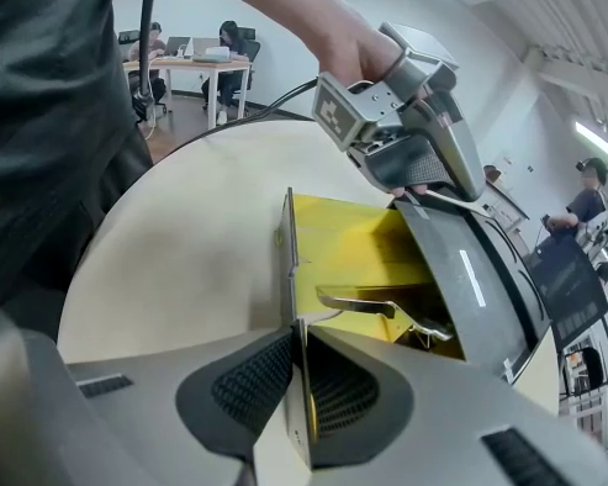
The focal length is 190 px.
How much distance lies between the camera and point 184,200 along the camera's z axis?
0.608 ft

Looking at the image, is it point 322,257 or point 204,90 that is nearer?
point 322,257

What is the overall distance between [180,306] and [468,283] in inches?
9.73

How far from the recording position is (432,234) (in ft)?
0.549

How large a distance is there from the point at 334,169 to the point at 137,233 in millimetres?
306

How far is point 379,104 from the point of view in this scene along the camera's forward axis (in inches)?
4.65

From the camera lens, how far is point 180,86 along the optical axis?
2091mm

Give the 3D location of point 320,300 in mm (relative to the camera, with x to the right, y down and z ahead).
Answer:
(14, 49, 156)

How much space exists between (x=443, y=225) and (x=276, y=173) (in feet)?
0.758

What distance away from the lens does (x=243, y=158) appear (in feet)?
0.858

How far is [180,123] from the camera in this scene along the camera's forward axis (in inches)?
68.63

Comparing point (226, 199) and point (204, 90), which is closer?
point (226, 199)

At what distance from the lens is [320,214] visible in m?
0.182

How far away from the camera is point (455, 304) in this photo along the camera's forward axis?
12.1 cm

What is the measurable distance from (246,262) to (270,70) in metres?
3.176

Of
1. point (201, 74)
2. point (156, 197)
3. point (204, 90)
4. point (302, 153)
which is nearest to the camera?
point (156, 197)

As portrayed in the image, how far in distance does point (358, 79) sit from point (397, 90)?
3.7 centimetres

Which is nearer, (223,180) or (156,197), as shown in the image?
(156,197)

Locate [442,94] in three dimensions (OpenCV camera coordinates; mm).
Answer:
(123, -128, 112)

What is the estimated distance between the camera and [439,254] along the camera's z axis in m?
0.152

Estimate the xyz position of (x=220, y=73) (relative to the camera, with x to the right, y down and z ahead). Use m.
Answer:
(-0.949, -1.891, 1.502)

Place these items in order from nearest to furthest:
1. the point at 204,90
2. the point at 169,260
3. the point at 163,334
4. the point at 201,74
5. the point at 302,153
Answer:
the point at 163,334 < the point at 169,260 < the point at 302,153 < the point at 204,90 < the point at 201,74

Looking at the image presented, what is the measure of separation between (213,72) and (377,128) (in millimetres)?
1743
